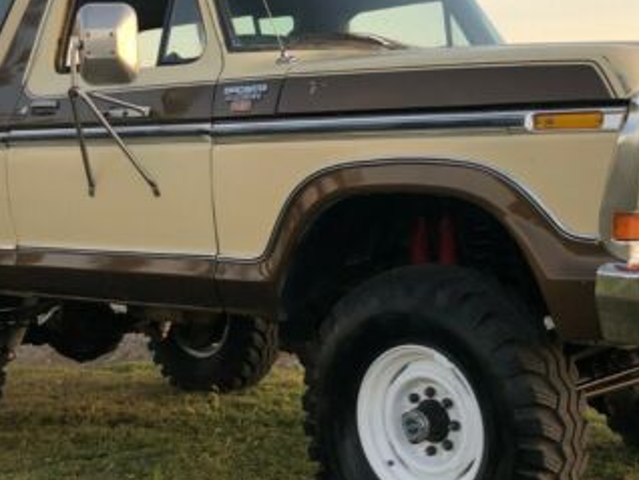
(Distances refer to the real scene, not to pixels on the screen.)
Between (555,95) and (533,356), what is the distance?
2.78 ft

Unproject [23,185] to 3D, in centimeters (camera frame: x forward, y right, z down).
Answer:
(523, -137, -25)

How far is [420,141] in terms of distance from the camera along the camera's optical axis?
3.74 metres

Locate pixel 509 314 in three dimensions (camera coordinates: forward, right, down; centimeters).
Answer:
(371, 62, 24)

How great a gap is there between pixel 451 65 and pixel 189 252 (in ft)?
4.68

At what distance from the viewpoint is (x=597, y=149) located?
3375 millimetres

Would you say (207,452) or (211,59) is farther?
(207,452)

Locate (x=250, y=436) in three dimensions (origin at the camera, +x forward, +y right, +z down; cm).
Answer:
(603, -37, 104)

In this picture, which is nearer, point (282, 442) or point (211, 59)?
point (211, 59)

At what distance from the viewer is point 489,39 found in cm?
545

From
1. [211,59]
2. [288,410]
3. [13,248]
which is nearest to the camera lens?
[211,59]

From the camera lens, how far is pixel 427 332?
12.5 ft

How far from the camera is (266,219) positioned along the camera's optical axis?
4257 millimetres

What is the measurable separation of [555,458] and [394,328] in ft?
2.26

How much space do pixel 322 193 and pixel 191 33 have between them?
1.05 metres

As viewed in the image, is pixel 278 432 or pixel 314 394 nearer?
pixel 314 394

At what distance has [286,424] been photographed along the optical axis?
6.31 metres

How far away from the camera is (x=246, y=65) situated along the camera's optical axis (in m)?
4.34

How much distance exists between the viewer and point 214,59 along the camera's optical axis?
14.6 feet

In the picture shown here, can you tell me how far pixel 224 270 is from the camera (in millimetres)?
4433

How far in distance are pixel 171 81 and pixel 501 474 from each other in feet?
6.68

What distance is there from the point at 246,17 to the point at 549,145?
5.16 ft

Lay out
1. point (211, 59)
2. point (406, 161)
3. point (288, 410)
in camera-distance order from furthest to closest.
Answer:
point (288, 410) → point (211, 59) → point (406, 161)
